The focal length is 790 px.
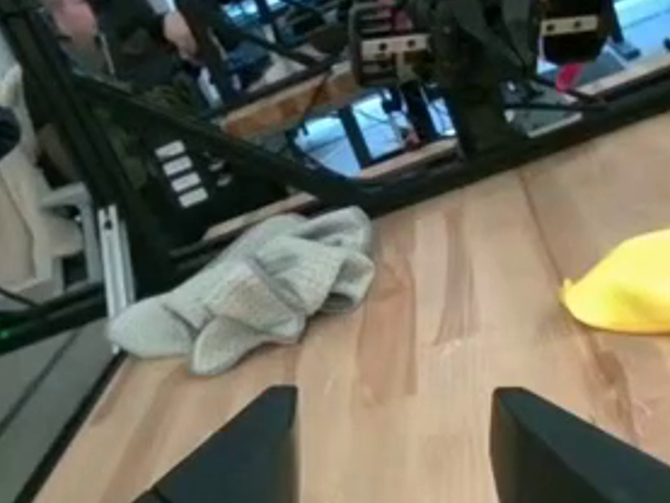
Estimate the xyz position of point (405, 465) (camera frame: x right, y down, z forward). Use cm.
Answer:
(3.5, 10.8, 39.3)

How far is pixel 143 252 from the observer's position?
80.5 centimetres

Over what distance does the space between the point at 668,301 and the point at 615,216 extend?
0.163m

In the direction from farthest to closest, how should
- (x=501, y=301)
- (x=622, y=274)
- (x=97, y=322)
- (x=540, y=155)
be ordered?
(x=97, y=322)
(x=540, y=155)
(x=501, y=301)
(x=622, y=274)

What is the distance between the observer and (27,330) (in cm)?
86.3

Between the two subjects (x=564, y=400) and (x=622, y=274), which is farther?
(x=622, y=274)

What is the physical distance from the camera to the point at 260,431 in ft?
0.285

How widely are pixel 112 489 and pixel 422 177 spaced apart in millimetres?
413

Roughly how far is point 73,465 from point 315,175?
353 millimetres

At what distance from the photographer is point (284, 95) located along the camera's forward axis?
5.964 ft

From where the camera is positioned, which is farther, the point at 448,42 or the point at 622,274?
the point at 448,42

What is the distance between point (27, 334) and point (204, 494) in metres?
0.857

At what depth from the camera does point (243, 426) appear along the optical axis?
8.8 centimetres

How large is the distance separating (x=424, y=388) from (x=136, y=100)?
0.441m

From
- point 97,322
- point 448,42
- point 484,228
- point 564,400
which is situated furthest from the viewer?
point 97,322

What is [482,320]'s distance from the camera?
1.638ft

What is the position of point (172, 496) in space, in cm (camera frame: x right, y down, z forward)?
(-1.5, 2.2, 7.0)

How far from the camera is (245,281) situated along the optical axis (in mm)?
593

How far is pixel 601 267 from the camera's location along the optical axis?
462mm

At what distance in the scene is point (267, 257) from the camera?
0.621 m

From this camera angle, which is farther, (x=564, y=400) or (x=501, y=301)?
(x=501, y=301)

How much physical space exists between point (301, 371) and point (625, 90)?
436mm

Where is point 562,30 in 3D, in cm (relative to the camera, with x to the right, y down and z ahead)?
(16.4, -15.9, 57.6)
